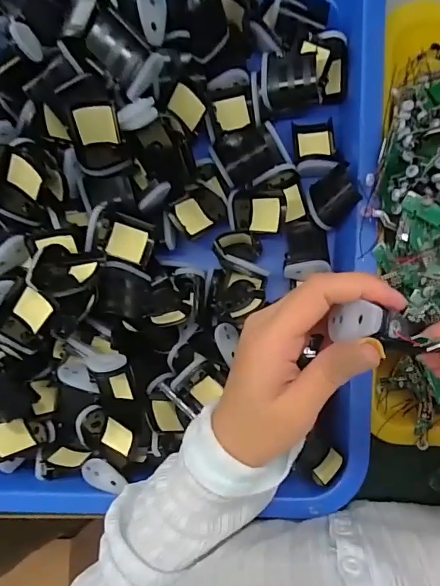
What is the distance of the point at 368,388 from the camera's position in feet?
1.017

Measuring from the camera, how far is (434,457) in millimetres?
325

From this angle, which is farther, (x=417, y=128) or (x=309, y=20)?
(x=309, y=20)

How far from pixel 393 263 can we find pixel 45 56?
0.943 ft

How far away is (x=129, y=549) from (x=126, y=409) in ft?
0.322

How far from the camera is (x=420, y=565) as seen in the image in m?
0.197

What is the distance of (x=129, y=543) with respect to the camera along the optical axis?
26.5 centimetres

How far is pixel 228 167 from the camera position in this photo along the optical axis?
360 millimetres

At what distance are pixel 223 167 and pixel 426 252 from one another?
6.55 inches

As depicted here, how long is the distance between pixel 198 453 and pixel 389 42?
323mm

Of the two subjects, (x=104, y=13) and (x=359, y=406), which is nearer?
(x=359, y=406)

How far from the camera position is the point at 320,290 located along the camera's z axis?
19.3 cm

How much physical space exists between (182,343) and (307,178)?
16.0cm

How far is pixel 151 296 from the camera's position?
356 mm

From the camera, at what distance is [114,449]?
1.077 feet

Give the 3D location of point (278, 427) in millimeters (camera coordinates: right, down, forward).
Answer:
(29, 67, 203)

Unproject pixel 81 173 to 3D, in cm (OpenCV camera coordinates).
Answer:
(-9.4, -7.8, 35.4)

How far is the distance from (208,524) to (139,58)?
31.2 centimetres

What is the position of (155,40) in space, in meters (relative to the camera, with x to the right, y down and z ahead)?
(-0.041, -0.177, 0.375)

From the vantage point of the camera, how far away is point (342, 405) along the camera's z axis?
31.9cm

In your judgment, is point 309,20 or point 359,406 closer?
point 359,406
